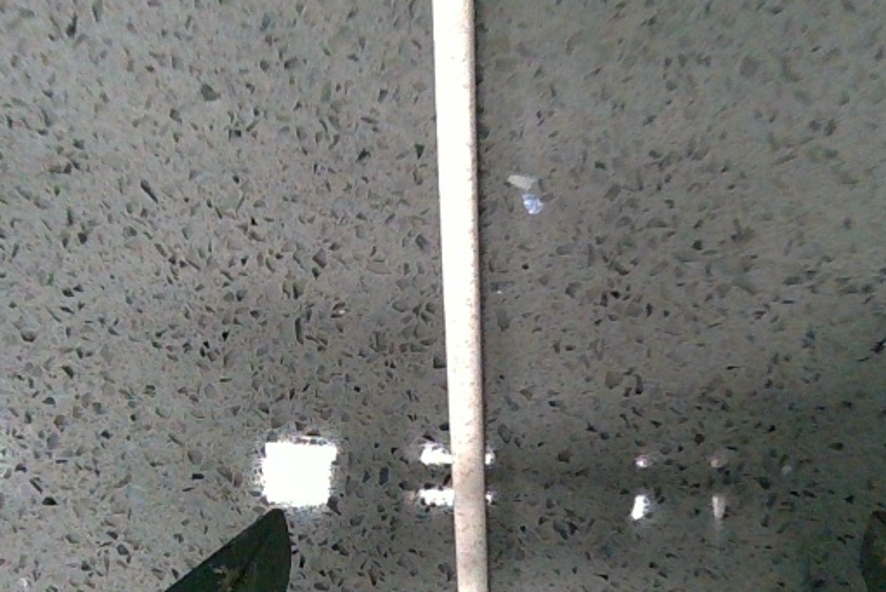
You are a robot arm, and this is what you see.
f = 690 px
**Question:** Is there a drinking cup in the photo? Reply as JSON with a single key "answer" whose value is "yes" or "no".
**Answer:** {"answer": "no"}

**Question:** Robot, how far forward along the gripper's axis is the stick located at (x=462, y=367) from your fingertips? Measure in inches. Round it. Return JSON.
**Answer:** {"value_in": 1}

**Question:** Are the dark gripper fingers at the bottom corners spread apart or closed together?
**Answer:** The gripper fingers are spread apart.

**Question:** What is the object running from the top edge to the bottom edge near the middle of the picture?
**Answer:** It is a long, thin, pale strip that looks like a stick.

